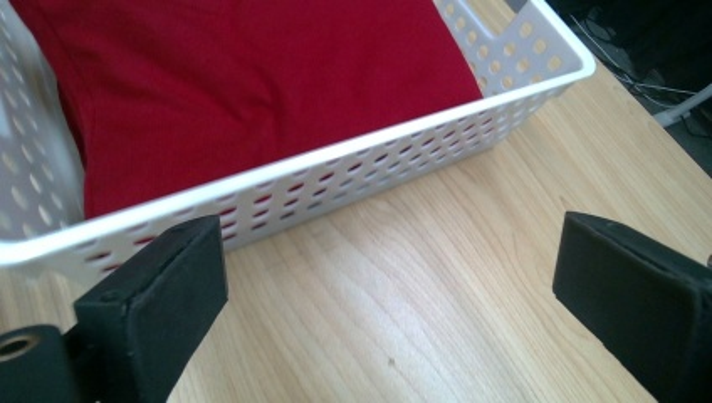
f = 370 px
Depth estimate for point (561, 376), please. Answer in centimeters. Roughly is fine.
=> It's roughly 21 cm from the lens.
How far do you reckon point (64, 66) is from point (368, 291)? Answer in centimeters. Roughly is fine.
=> 20 cm or so.
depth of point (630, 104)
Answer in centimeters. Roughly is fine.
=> 36 cm from the camera.
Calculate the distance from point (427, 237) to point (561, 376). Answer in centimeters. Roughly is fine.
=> Around 11 cm, point to point.
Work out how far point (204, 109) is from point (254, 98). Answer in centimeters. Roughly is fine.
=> ~3 cm
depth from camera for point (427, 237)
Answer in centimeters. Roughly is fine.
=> The depth is 23 cm.
